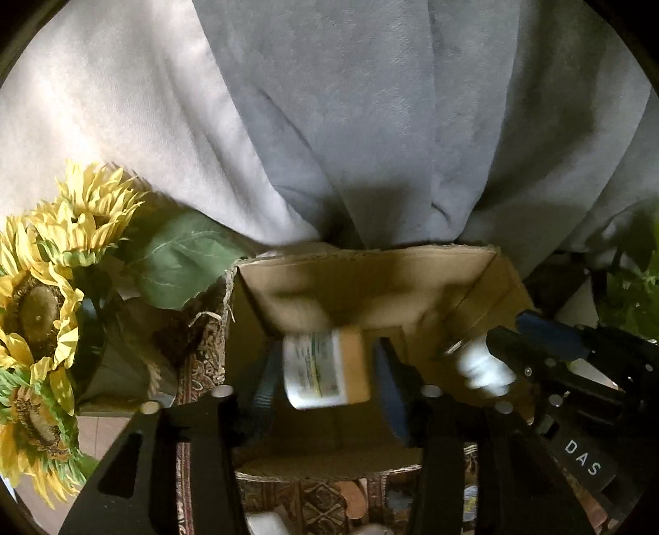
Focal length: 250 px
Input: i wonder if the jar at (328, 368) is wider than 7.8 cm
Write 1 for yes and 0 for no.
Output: 0
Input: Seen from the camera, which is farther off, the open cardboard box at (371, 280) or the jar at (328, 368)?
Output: The open cardboard box, by depth.
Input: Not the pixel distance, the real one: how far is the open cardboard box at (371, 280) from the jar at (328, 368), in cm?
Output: It's about 12.6 cm.
